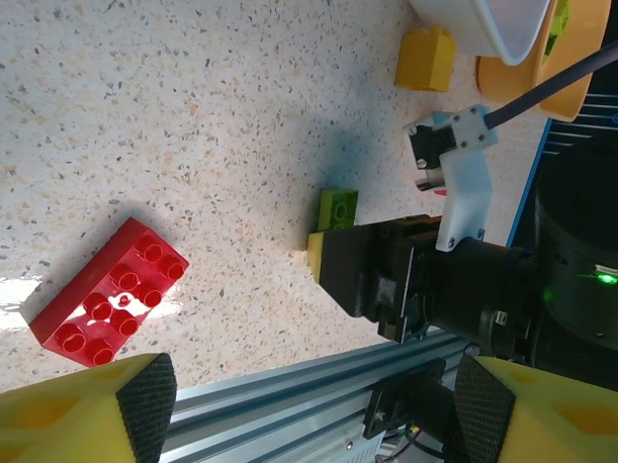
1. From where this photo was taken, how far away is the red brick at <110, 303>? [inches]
About 6.7 inches.
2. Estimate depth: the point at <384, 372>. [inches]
About 18.1 inches.
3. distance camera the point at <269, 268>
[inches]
About 10.6 inches.
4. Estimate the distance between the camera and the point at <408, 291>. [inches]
About 8.0 inches.
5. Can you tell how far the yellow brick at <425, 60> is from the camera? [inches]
About 11.6 inches.
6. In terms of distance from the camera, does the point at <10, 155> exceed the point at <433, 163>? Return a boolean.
False
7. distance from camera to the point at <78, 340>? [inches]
About 6.5 inches.
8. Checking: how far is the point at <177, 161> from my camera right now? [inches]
About 7.8 inches.
